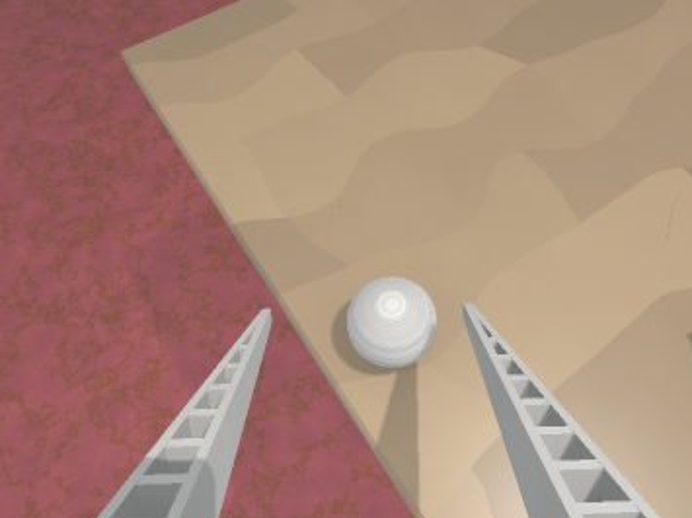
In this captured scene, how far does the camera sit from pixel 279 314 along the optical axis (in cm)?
103.1

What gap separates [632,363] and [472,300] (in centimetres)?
7.6

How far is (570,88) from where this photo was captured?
0.304 metres

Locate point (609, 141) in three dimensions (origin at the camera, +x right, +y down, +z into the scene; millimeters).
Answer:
(155, -70, 283)

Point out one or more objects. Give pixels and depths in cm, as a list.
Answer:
- ball (392, 322): 20.3 cm

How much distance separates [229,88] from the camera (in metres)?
0.327

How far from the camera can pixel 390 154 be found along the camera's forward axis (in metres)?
0.291

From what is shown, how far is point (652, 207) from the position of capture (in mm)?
261

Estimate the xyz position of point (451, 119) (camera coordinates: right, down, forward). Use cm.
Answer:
(6.5, -8.6, 30.0)

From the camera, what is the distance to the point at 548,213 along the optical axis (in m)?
0.264

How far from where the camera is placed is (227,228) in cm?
113.7

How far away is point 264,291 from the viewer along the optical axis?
105.8cm
